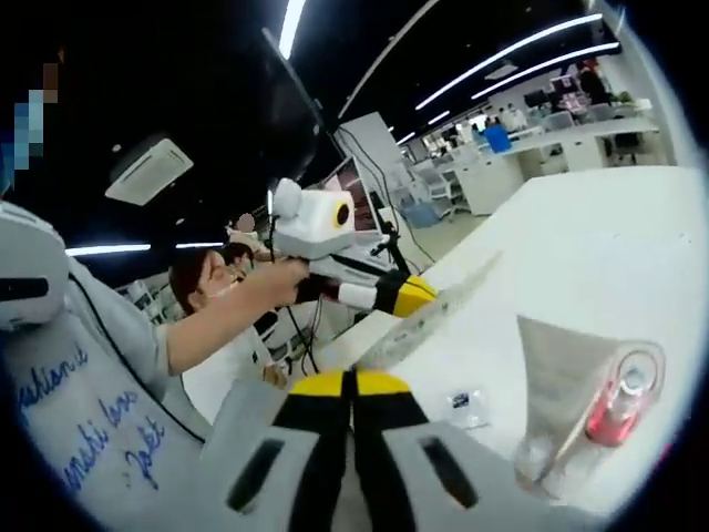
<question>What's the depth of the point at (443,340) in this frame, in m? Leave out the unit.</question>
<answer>0.356</answer>
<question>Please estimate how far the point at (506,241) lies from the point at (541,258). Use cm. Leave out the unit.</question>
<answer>15.1</answer>
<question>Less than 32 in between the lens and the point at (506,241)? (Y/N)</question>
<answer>Y.</answer>
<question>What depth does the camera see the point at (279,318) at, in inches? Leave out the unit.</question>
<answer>60.1</answer>
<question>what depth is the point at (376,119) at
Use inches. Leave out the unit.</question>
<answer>161.1</answer>
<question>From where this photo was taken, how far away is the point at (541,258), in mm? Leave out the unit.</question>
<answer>366</answer>
